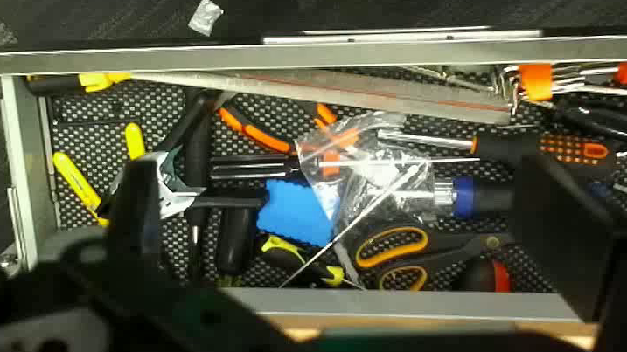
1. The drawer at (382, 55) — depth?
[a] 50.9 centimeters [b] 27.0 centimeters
a
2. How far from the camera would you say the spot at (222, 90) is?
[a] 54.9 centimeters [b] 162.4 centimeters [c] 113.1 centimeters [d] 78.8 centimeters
a
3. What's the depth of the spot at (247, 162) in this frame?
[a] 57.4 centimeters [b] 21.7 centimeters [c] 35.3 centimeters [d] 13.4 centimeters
a
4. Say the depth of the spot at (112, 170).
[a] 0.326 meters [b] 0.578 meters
b
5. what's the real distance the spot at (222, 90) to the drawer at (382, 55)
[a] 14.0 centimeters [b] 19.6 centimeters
a
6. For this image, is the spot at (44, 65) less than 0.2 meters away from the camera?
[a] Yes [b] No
b
